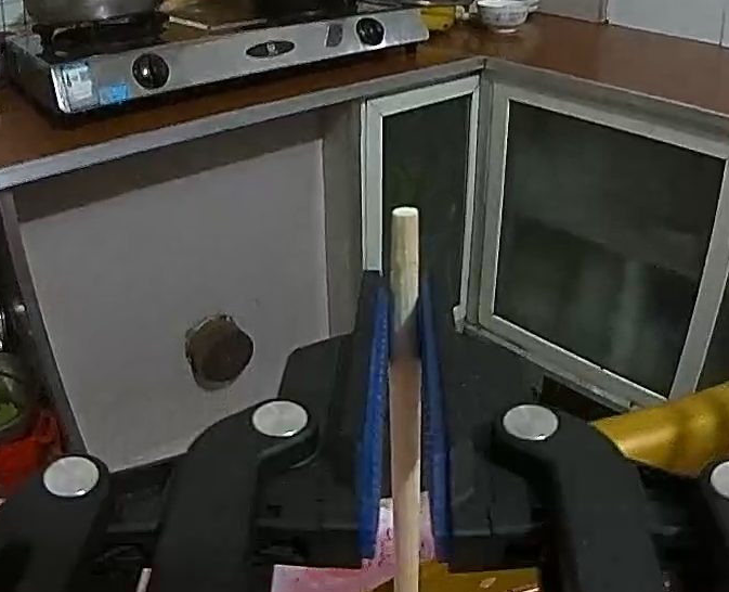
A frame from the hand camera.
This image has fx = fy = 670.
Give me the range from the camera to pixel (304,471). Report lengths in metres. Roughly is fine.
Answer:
approx. 0.08 metres
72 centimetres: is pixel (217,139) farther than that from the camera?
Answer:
yes
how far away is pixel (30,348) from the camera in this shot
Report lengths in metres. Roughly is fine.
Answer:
approx. 0.93 metres
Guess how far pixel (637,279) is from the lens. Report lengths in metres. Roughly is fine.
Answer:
approx. 1.20 metres
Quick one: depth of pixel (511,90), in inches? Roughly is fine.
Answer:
approx. 47 inches
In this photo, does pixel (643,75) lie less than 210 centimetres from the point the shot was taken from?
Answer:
yes
